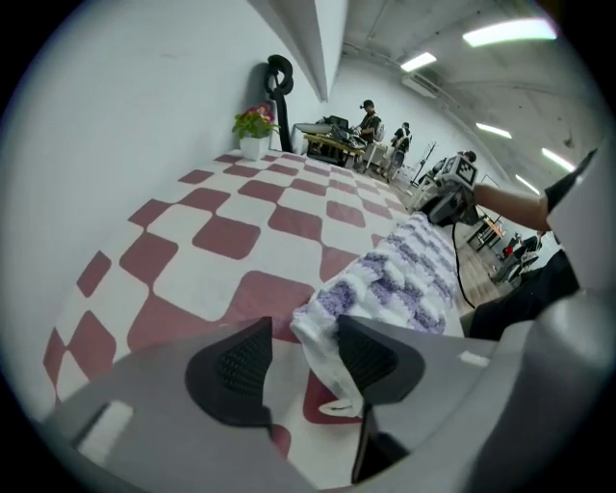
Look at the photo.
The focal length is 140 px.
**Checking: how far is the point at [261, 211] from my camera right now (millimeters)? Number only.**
231

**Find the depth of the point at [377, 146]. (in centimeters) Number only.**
314.6

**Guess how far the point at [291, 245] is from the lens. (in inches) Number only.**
7.8

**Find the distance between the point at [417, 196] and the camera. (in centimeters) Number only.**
233.6

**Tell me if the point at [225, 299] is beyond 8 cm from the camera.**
yes

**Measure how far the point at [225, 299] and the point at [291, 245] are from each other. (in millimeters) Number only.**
106

